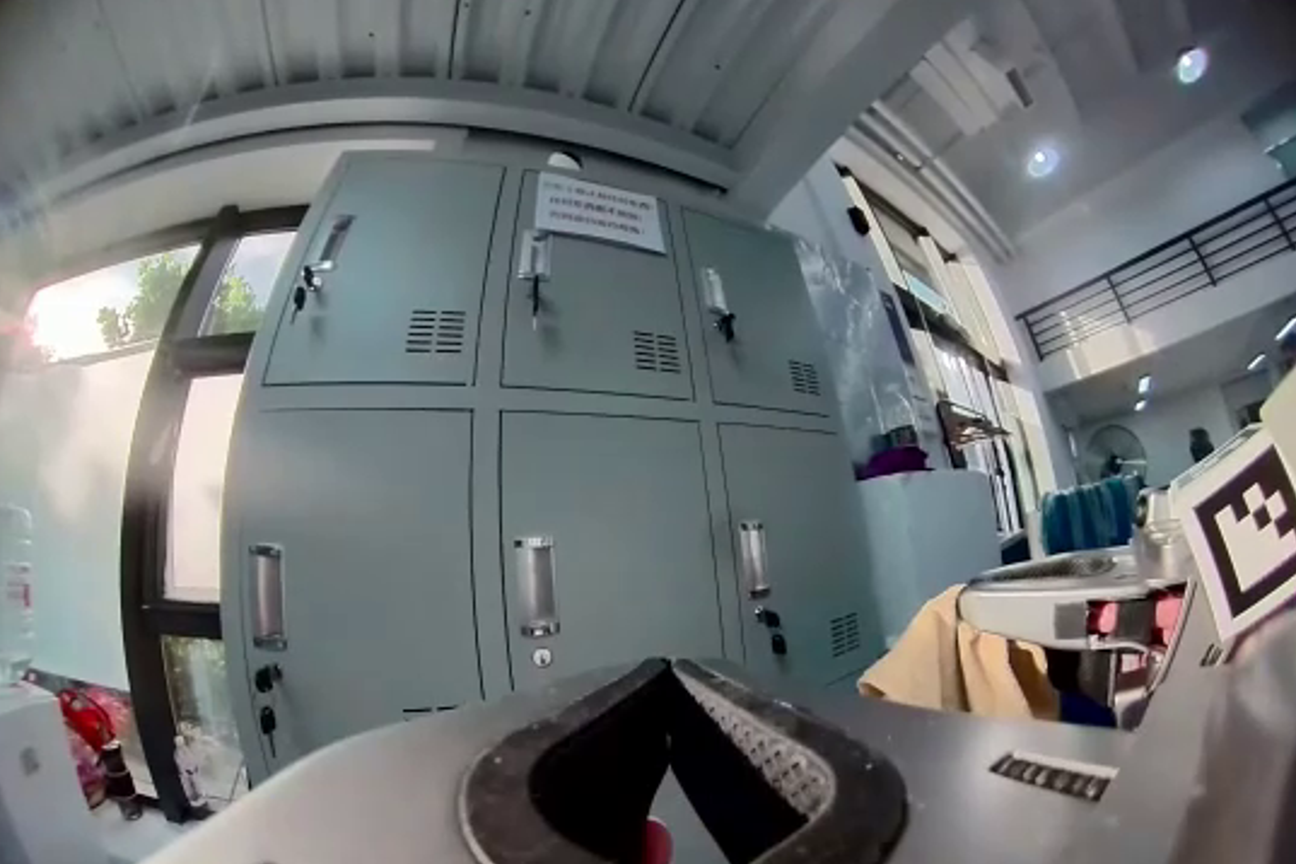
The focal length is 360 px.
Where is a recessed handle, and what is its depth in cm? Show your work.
Location: (536, 551)
Edges: (533, 536), (539, 635)
Apparent span = √((539 − 533)² + (635 − 536)²) = 99 px
Physical span ≈ 10.7 cm
Distance from the camera = focal length × physical span / apparent span = 360 × 10.7 / 99 = 38.9 cm
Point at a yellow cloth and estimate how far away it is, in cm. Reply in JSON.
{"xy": [942, 662], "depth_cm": 16.1}
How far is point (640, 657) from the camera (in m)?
0.40
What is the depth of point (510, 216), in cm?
44.9
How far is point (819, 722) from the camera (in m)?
0.07
